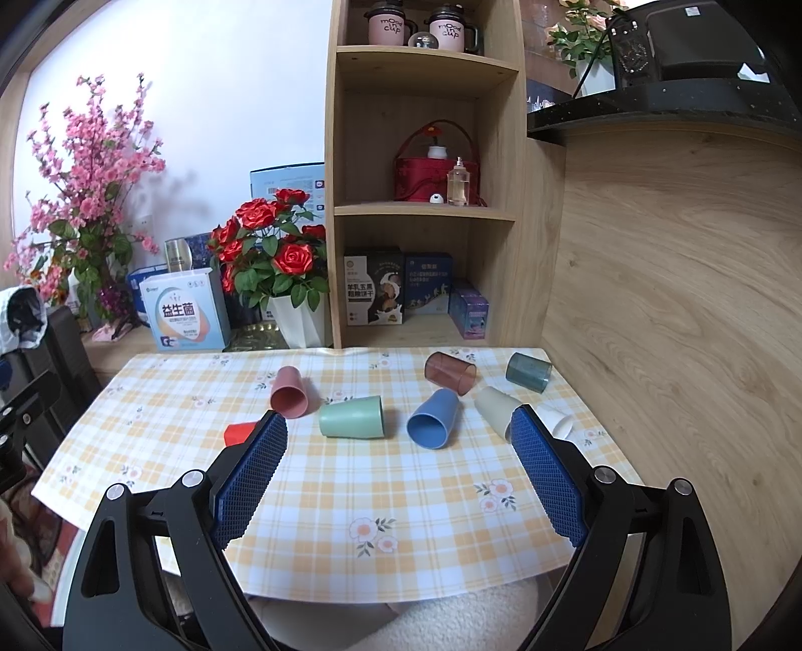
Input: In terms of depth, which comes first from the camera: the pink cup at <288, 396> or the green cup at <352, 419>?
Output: The green cup
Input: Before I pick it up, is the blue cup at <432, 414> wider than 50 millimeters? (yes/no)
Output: Yes
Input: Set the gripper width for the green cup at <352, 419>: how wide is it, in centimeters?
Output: Roughly 6.4 centimeters
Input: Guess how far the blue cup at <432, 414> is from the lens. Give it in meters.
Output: Roughly 0.467 meters
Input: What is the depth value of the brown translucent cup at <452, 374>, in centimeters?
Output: Roughly 60.7 centimeters
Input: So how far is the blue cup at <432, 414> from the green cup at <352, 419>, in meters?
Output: Roughly 0.129 meters
